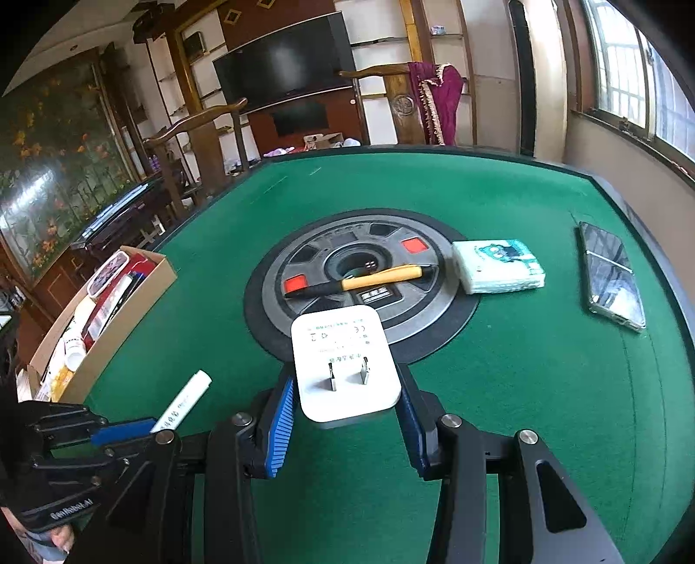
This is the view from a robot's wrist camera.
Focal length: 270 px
Rotate this image 180 degrees: would the tissue pack located at x=498, y=266 then appear lower than the white charger located at x=343, y=360? Answer: yes
A lid slides in horizontally and hides the tissue pack located at x=498, y=266 only after hiding the yellow pen located at x=369, y=280. From which side of the image does it enter: right or left? Answer: left
Which way would you flick the white charger located at x=343, y=360, right or left from the camera's view, to widen its gap to the tissue pack located at x=498, y=266? Answer: left
